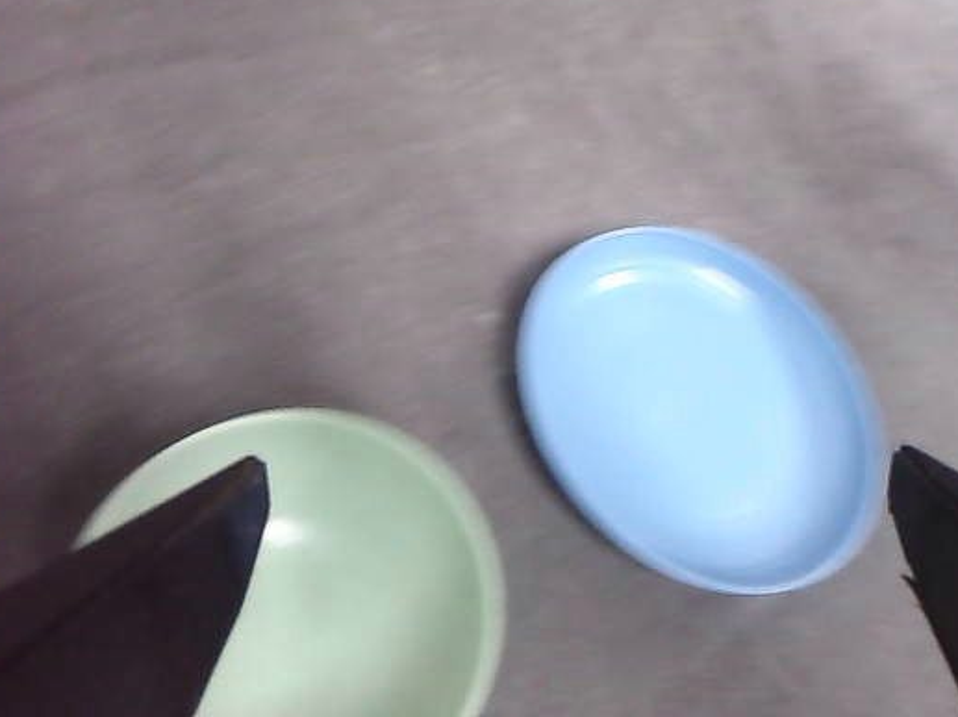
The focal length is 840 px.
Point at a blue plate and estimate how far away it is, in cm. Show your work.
Position in the image: (699, 406)
Endpoints: (554, 263), (850, 559)
Span in pixels = sqrt((850 - 554)^2 + (559 - 263)^2) = 419 px
Actual span: about 20.6 cm
Depth = focal length * actual span / span in pixels = 840 * 20.6 / 419 = 41.3 cm
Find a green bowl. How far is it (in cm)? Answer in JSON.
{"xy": [373, 606], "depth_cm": 33.5}
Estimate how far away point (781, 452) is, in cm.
44.7
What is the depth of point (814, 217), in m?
0.583
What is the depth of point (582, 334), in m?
0.444
